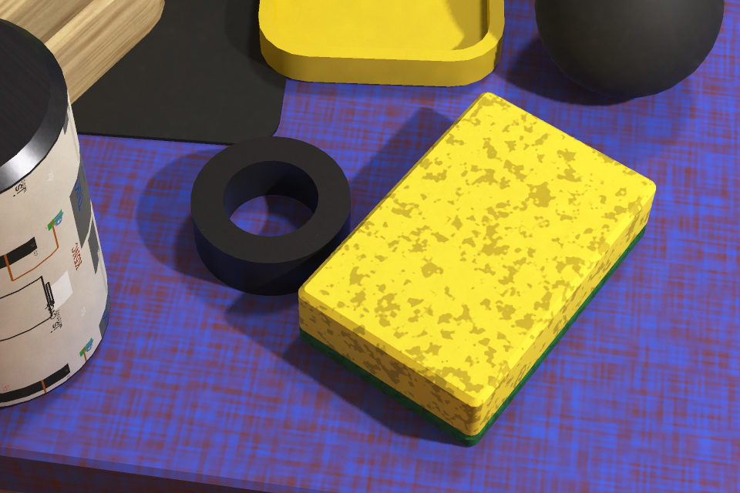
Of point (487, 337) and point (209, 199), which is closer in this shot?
point (487, 337)

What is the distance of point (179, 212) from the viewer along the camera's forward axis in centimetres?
54.9

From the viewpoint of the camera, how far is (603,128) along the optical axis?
1.884 feet

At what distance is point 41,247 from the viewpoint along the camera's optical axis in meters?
0.449

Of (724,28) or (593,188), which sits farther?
(724,28)

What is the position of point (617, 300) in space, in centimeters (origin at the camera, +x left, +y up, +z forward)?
(-8.3, -1.8, 53.0)

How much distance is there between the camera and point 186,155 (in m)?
0.564

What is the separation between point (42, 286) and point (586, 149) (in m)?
0.188

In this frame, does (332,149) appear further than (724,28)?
No

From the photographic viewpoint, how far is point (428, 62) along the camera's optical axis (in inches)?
22.55

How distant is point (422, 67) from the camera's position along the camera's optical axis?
22.63 inches

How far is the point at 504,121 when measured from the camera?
53.9 centimetres

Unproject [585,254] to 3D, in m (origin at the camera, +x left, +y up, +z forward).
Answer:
(-0.069, -0.003, 0.507)

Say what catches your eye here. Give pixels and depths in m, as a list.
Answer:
- sponge (475, 266): 0.504 m

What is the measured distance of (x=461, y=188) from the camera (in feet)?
1.712

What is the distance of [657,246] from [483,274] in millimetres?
76

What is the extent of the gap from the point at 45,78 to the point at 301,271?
4.74 inches

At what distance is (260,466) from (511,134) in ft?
0.463
